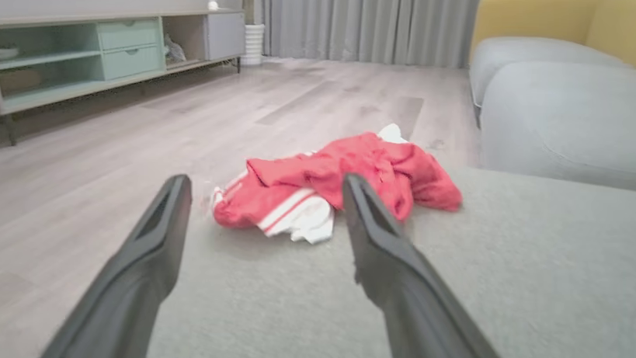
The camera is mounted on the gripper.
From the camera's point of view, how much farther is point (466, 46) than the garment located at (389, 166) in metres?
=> 3.13 m.
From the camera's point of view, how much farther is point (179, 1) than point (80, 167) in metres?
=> 1.39 m.
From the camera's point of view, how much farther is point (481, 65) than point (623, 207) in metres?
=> 1.57 m.
